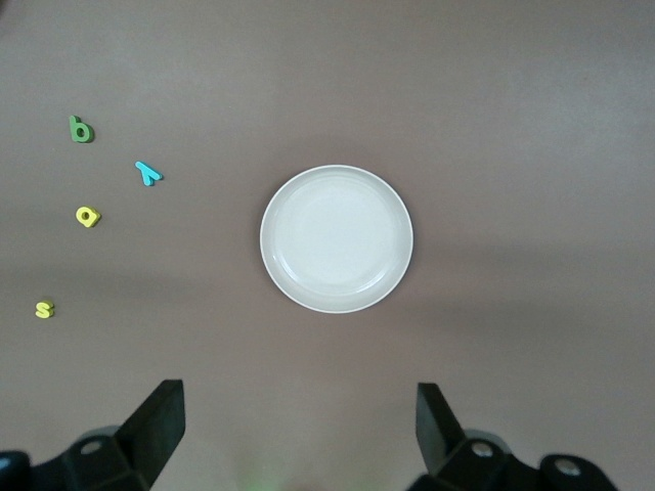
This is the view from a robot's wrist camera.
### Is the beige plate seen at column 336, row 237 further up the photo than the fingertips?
Yes.

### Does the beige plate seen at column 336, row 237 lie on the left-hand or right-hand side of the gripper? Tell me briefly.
Right for the beige plate.

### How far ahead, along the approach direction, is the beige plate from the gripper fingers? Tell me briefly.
The beige plate: 375 millimeters.

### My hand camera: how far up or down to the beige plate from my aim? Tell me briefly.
29 millimeters up in the wrist view.

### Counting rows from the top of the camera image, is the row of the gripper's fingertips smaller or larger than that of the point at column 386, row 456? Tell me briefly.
The row number is smaller for the gripper's fingertips.

